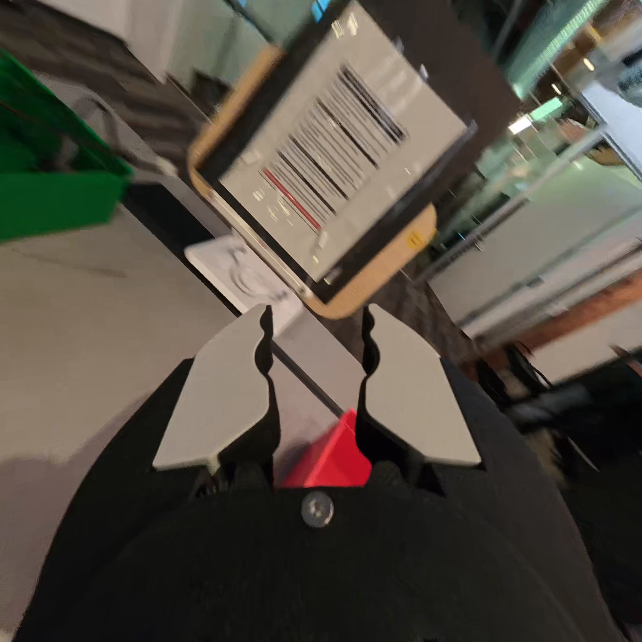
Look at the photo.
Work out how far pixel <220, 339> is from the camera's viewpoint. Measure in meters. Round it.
Close to 0.10 m.

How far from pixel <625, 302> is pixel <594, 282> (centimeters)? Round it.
192 cm

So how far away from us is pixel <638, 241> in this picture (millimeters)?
That's 3318 mm.

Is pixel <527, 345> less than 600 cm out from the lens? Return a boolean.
true

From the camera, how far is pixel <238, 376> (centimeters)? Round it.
The depth is 9 cm.

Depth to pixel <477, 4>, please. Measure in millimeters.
4106 mm or so.

